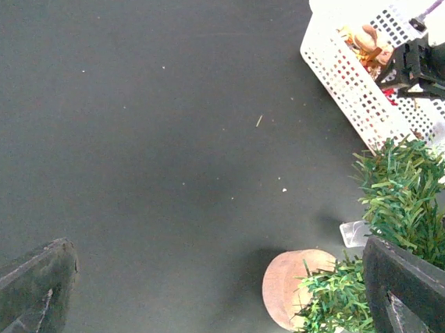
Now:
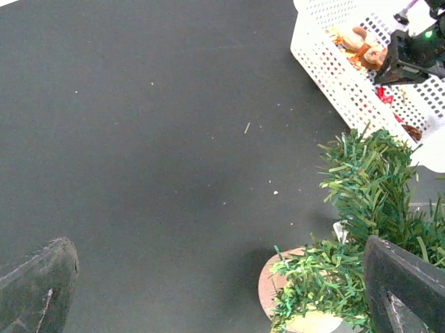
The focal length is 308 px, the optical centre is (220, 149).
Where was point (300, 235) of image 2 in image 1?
[308, 236]
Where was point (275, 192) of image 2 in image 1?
[284, 189]
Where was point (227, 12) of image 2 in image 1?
out of view
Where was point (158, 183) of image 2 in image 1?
[165, 174]
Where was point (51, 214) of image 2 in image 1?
[52, 200]
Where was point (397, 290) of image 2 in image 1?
on the gripper
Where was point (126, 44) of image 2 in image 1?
[137, 21]
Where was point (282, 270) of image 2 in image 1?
[314, 286]
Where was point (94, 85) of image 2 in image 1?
[102, 64]
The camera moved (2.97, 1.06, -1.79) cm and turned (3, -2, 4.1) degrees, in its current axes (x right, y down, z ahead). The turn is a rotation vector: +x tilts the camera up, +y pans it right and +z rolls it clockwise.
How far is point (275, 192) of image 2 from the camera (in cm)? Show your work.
In image 1: (284, 189)
Lens distortion: small
Without the rotation = (284, 189) rotated by (-3, 2, -4.1) degrees = (299, 201)
Shift in x = 299 - 275 = 24 px
Pixels from centre = 299 - 220 = 79 px
Depth = (focal length * move right - pixels from centre * move ahead) / shift = (308 * 2.97 - 79 * (-1.79)) / 24 = (914.76 - (-141.41)) / 24 = 1056.17 / 24 = 44.0 cm
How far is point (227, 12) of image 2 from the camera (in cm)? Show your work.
In image 1: out of view, so can't triangulate
Depth ≈ 56.6 cm
